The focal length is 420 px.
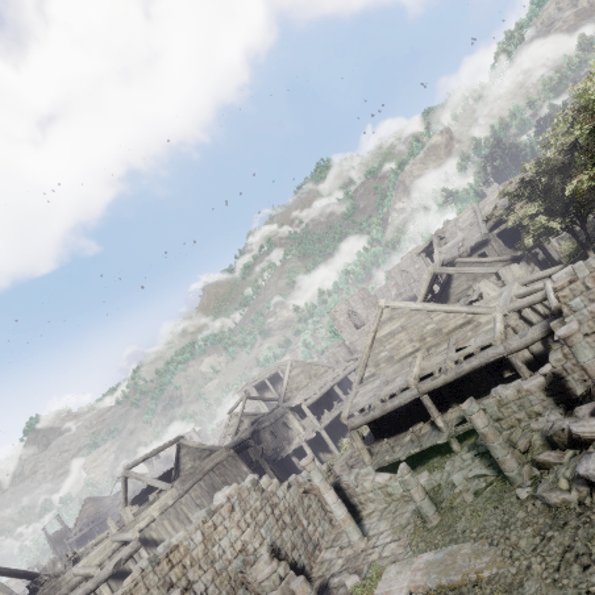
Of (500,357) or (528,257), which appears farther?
(528,257)

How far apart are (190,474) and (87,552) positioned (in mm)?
7102

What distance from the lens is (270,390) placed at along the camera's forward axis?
207 feet

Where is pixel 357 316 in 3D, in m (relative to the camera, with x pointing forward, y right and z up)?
(59.68, 8.68, -3.00)

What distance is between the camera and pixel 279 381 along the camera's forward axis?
6321cm

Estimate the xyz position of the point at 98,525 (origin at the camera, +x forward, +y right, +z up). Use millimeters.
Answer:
(63612, -30192, -35030)

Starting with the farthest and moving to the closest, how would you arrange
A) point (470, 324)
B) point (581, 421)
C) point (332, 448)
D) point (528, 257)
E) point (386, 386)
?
point (332, 448) > point (528, 257) > point (386, 386) > point (470, 324) > point (581, 421)

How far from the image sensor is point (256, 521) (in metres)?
16.0

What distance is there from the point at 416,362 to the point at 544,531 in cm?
1019

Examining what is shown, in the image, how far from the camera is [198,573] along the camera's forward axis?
13536 millimetres

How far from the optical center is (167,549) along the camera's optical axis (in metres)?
13.6

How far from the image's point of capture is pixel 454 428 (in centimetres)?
1781

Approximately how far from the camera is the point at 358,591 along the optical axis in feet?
41.0

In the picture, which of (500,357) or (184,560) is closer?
(184,560)

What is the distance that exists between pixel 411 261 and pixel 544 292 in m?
57.2

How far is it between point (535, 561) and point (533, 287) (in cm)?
1321

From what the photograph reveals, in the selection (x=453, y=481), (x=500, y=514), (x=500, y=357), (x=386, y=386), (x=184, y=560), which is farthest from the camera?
(x=386, y=386)

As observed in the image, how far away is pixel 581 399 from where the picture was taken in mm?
12819

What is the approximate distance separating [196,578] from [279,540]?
12.5ft

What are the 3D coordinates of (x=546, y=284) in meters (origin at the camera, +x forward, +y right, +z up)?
(16.63, 10.14, 0.44)

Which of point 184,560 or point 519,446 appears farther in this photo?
point 184,560

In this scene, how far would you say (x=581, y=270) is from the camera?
12589mm

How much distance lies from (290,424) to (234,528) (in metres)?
21.6
